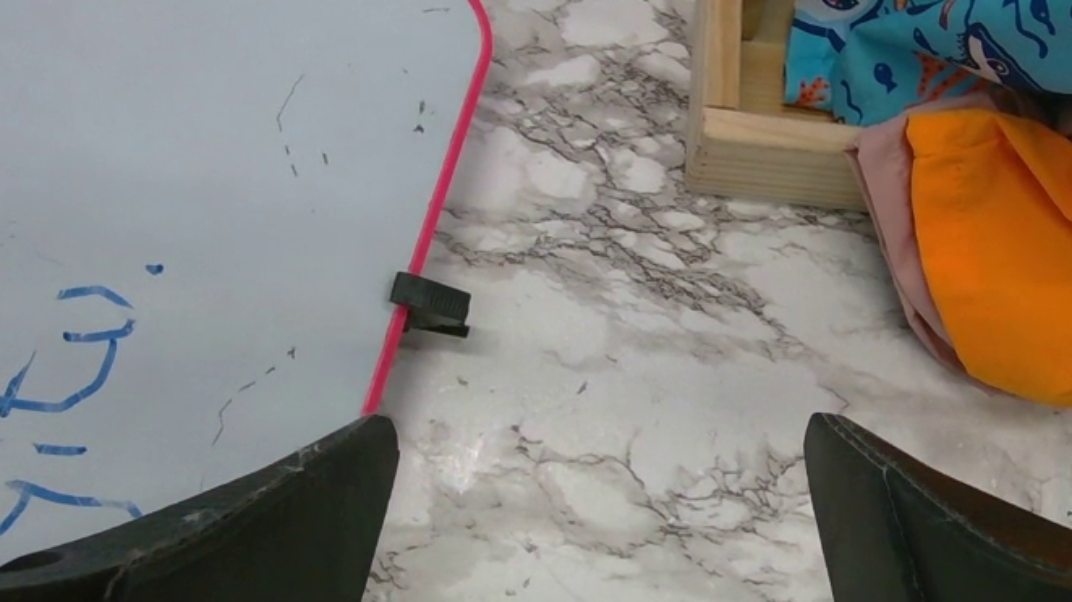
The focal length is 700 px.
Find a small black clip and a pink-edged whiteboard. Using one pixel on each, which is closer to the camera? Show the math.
Small black clip: pixel (429, 305), depth: about 28.4 cm
Pink-edged whiteboard: pixel (172, 220), depth: about 22.6 cm
Compare the depths: 22.6 < 28.4
Answer: pink-edged whiteboard
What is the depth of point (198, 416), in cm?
23.1
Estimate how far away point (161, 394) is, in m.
0.22
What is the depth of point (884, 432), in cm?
33.7
